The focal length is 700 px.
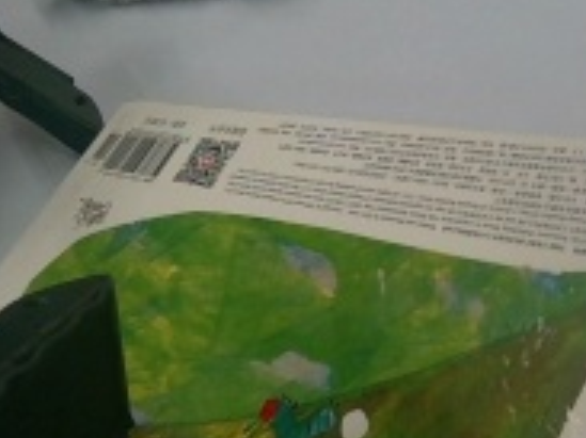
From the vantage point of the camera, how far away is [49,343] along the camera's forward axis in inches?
2.92

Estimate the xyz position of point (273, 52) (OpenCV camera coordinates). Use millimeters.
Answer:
(-5, -53, 227)

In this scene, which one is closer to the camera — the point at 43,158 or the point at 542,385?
the point at 542,385

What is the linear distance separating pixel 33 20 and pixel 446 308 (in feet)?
0.829

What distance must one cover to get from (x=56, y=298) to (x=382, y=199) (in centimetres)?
7.9

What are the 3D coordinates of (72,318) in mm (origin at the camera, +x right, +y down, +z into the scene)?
(-23, 11, 79)

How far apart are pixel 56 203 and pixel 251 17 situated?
0.305 feet

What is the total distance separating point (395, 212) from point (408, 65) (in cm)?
7.2

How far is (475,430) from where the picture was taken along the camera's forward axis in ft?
0.312

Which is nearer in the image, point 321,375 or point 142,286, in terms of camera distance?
point 321,375

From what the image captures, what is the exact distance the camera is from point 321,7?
0.756 ft

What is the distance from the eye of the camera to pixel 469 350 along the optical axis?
102 mm

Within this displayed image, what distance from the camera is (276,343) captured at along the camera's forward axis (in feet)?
0.454

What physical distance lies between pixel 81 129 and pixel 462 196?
0.129 m

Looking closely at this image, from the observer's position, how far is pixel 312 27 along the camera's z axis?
22.7cm

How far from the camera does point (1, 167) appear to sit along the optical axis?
25.2 cm

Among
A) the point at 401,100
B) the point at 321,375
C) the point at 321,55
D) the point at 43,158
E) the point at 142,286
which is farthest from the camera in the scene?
the point at 43,158

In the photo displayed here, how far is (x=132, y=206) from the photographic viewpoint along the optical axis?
18.4cm

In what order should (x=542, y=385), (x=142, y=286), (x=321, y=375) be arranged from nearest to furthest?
(x=542, y=385)
(x=321, y=375)
(x=142, y=286)

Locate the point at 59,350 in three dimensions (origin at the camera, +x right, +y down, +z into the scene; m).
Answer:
(-0.024, 0.014, 0.075)

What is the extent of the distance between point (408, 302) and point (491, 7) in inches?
4.58

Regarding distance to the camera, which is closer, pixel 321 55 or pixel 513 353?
pixel 513 353

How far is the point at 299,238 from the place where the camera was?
152mm
